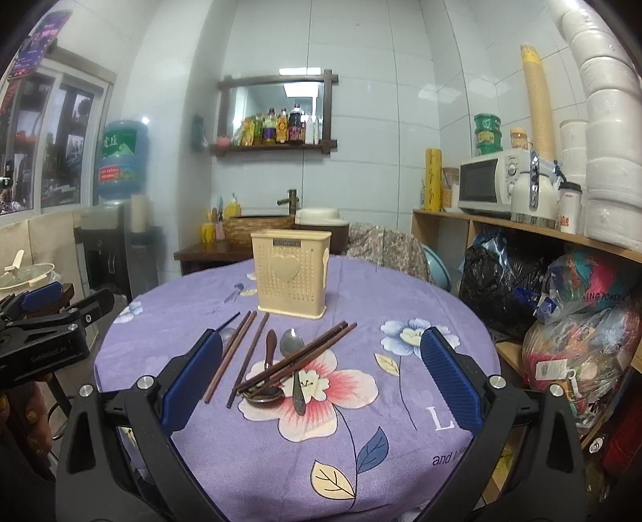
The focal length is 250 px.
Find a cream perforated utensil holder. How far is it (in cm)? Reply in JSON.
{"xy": [291, 259], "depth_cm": 43.7}
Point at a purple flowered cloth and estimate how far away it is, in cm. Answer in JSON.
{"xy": [377, 439], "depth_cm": 19.2}
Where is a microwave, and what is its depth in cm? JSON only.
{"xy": [486, 178], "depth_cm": 82.3}
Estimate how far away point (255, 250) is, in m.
0.451
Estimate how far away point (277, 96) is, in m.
1.301
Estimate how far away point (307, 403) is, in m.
0.246
